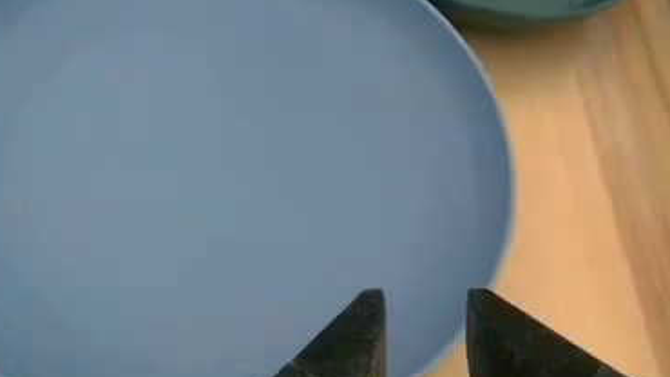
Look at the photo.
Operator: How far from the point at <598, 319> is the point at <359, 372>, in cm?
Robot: It's about 18.9 cm.
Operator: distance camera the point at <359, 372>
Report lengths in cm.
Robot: It's about 7.2 cm away.
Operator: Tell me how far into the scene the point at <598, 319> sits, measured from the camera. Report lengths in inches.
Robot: 8.9 in, roughly.
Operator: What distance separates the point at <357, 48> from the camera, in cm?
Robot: Depth: 25.2 cm.
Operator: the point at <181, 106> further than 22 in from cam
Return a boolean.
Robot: false
